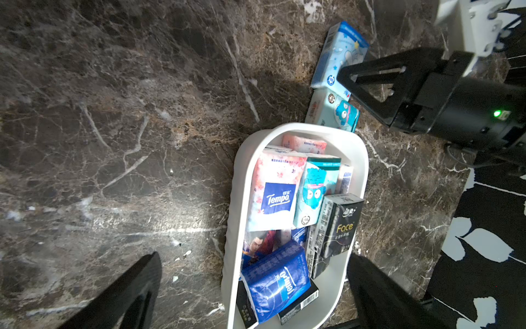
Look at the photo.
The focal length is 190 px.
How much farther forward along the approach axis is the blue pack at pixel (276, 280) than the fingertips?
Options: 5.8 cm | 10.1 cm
5.8 cm
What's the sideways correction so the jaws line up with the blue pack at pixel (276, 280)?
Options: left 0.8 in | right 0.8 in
right 0.8 in
